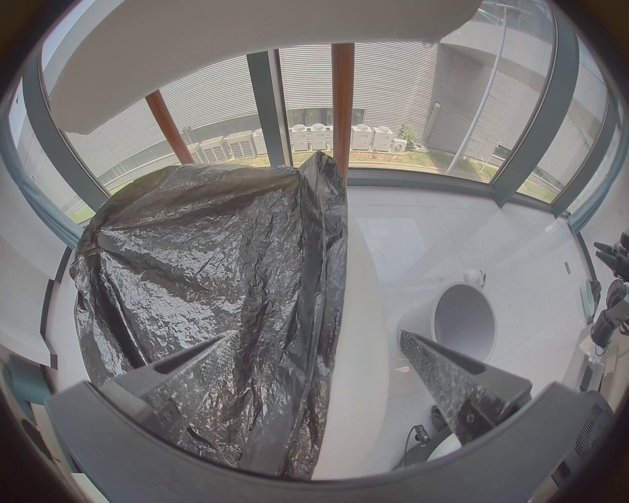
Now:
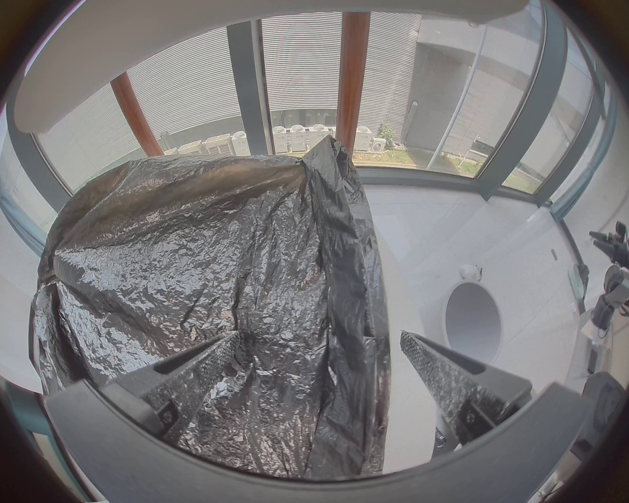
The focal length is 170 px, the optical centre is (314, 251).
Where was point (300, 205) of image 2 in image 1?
[293, 204]
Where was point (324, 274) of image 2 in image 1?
[302, 253]
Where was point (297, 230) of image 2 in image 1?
[287, 221]
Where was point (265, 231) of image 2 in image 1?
[265, 220]
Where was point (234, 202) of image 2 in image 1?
[246, 199]
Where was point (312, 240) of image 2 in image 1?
[297, 229]
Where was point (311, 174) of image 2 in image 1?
[302, 181]
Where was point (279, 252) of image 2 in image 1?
[273, 235]
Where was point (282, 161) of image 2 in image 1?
[282, 171]
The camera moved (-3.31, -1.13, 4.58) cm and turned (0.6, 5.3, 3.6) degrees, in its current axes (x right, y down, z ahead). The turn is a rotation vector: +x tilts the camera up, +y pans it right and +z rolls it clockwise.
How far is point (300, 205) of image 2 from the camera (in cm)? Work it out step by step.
Match in image 1: (293, 204)
Lens distortion: small
Corrected for the turn = (293, 204) rotated by (-0.6, -5.3, -3.6) degrees = (274, 207)
Disparity in x = 274 - 300 = -26 px
Pixels from centre = 274 - 314 = -40 px
Depth = (focal length * move right - pixels from centre * move ahead) / disparity = (170 * (-3.31) - (-40) * 4.58) / (-26) = (-562.7 - (-183.2)) / (-26) = -379.5 / (-26) = 14.6 cm
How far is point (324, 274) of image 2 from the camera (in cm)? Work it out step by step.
Match in image 1: (302, 253)
Lens distortion: small
Corrected for the turn = (302, 253) rotated by (-0.6, -5.3, -3.6) degrees = (286, 256)
Disparity in x = 286 - 324 = -38 px
Pixels from centre = 286 - 314 = -28 px
Depth = (focal length * move right - pixels from centre * move ahead) / disparity = (170 * (-3.31) - (-28) * 4.58) / (-38) = (-562.7 - (-128.24)) / (-38) = -434.46 / (-38) = 11.4 cm
